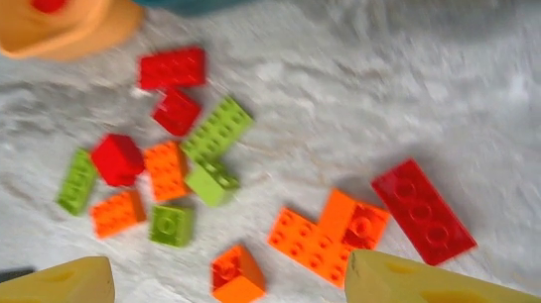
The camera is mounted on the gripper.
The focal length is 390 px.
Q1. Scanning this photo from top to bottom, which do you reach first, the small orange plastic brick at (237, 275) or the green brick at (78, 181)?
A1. The green brick

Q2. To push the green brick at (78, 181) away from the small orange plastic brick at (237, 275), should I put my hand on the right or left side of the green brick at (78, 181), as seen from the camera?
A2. Right

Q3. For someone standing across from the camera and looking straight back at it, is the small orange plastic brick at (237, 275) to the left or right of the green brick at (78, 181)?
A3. Left

